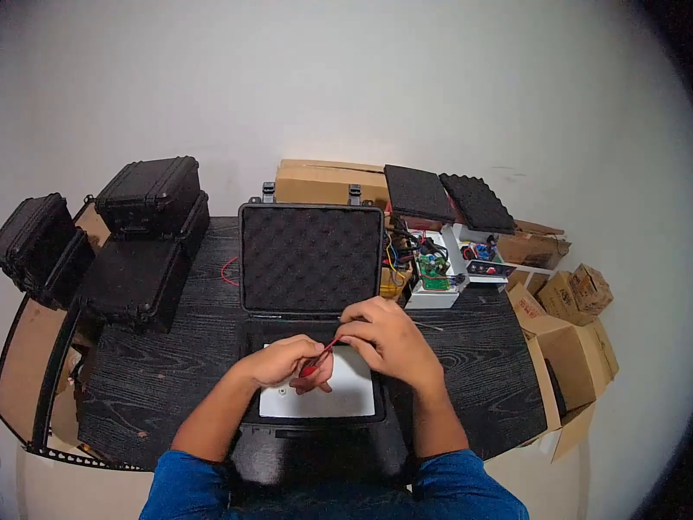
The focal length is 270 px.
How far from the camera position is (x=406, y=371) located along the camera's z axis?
323 millimetres

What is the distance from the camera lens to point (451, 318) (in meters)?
0.672

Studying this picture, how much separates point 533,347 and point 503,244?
0.921 meters

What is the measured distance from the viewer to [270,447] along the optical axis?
1.278 ft

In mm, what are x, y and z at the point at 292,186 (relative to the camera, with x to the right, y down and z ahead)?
(-210, -295, 1015)

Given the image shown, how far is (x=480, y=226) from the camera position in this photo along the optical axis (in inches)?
27.15

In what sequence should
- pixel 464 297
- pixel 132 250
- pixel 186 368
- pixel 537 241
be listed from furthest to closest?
1. pixel 537 241
2. pixel 464 297
3. pixel 132 250
4. pixel 186 368

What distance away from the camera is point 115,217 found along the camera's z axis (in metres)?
0.479

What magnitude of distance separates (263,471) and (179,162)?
0.774m

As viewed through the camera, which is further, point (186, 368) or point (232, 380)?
point (186, 368)

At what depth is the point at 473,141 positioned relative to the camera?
81.72 inches

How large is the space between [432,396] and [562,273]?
1926 millimetres

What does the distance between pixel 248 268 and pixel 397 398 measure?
0.369 metres

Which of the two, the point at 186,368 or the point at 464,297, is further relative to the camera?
the point at 464,297

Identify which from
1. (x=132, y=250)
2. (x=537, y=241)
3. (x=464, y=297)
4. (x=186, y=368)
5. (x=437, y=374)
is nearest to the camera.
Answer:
(x=437, y=374)

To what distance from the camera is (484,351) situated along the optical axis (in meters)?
0.620

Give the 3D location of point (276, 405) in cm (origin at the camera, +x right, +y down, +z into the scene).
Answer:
(-11.7, 25.8, 40.5)

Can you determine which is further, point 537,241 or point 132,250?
point 537,241

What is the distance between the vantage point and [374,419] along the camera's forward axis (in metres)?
0.422

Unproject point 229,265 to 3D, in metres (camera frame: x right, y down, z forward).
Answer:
(-0.322, 0.015, 0.682)

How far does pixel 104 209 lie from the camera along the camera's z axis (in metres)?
0.456

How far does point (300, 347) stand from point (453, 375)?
45.0cm

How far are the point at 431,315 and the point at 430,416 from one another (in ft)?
1.183
